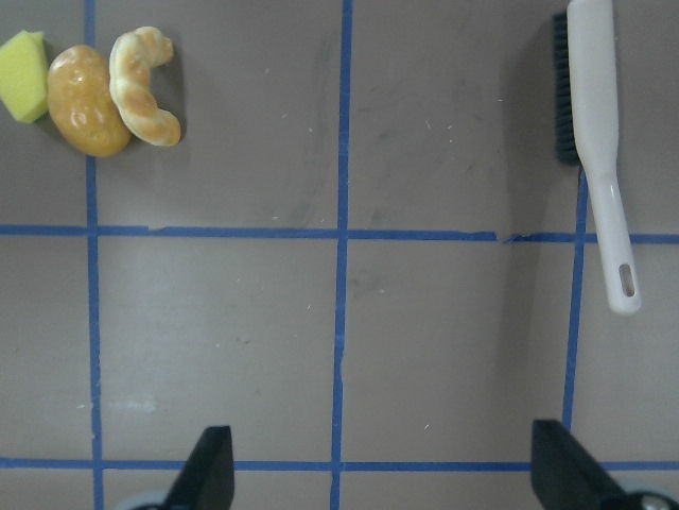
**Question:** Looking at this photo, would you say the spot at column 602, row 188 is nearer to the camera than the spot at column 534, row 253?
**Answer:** yes

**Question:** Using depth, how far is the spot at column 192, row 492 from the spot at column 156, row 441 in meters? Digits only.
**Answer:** 0.44

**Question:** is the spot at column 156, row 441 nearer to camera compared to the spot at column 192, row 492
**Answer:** no

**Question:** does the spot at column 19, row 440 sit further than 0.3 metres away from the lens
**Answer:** yes

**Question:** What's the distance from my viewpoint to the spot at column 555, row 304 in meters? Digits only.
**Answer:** 0.50

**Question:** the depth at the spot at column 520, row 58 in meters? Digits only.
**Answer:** 0.47

